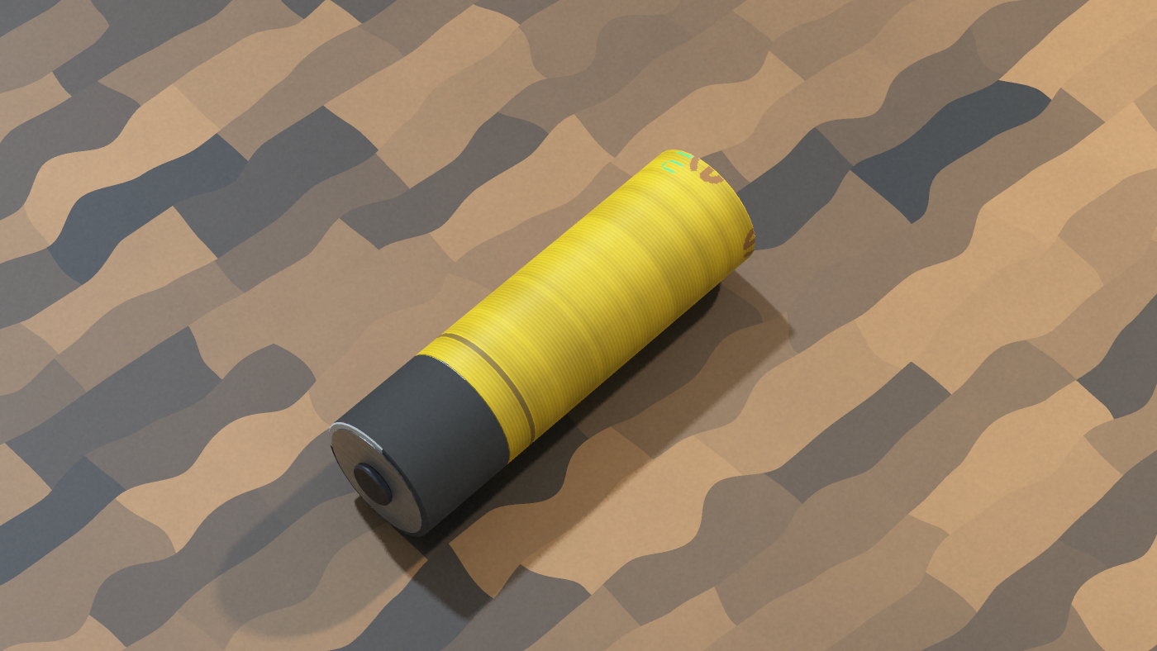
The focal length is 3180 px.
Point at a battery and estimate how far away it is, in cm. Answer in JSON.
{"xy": [541, 342], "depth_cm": 46.3}
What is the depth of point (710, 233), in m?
0.48
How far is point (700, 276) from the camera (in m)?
0.48
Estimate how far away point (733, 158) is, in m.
0.51
